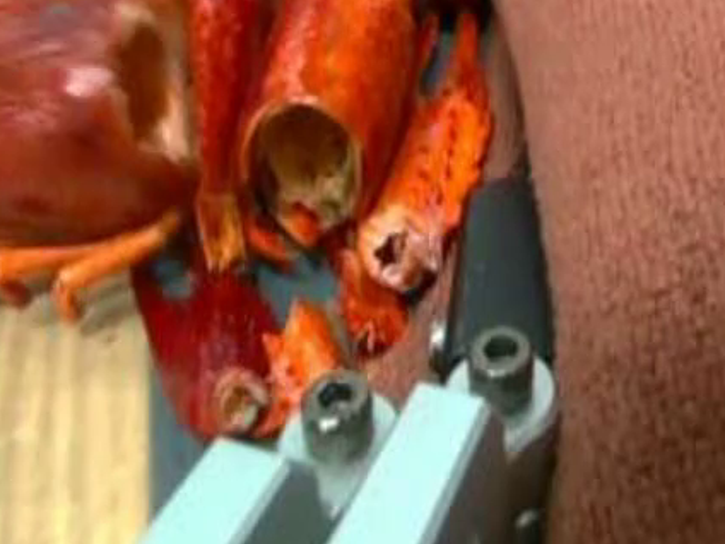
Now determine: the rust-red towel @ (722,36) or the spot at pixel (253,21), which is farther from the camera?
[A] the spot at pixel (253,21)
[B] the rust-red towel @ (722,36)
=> [A]
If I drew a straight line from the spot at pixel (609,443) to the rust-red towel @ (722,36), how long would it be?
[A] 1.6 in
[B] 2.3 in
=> [A]
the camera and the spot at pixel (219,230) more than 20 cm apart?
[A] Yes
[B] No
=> [B]
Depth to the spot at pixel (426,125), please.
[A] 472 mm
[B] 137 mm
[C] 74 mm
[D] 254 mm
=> [B]
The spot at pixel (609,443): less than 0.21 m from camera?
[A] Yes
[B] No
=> [A]
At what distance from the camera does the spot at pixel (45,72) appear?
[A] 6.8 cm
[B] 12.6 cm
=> [B]
